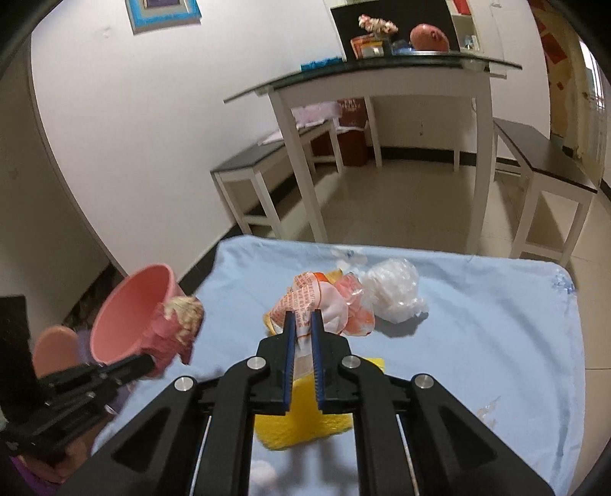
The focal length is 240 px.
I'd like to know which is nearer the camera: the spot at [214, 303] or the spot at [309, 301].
The closer one is the spot at [309, 301].
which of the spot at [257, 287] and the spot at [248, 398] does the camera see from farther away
The spot at [257, 287] is further.
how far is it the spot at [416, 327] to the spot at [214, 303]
Approximately 26.0 cm.
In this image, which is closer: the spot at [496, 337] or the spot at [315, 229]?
The spot at [496, 337] is nearer the lens.
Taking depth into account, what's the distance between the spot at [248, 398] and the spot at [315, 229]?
About 90.2 cm apart.
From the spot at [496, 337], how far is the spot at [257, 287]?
roughly 29.6 cm
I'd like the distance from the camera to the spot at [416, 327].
20.9 cm.
